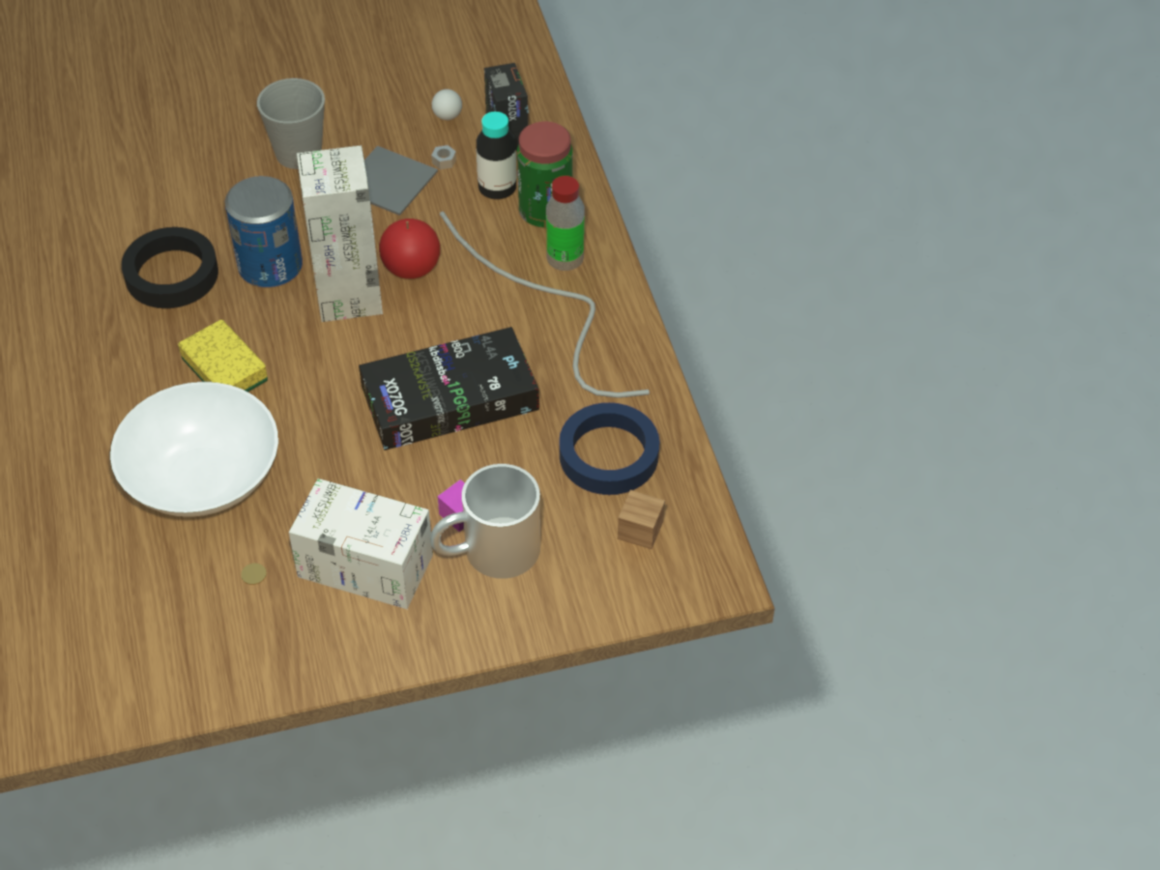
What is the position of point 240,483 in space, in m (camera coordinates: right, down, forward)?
(-0.352, 0.051, 1.907)

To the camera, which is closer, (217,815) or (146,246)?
(146,246)

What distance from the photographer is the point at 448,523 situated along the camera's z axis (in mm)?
1791

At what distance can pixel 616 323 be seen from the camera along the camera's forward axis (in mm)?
2058

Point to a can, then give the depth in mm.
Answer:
(264,231), 2014 mm

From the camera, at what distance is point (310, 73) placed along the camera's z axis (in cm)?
231.9

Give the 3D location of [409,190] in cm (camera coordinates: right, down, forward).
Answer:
(-20.2, -28.9, 218.3)

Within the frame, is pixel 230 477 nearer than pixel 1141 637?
Yes

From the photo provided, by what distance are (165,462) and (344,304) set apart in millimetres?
270

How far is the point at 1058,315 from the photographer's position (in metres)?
3.167

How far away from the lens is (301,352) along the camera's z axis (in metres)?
2.028

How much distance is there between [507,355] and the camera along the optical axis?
1.978 metres

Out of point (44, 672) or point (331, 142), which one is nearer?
point (44, 672)

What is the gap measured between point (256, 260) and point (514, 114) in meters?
0.365

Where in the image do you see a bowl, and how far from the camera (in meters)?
[194, 449], 1.937 meters

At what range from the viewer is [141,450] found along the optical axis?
75.35 inches

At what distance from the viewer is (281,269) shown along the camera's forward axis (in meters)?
2.067

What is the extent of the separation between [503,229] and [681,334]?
3.345 ft

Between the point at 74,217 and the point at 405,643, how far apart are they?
72.1 cm
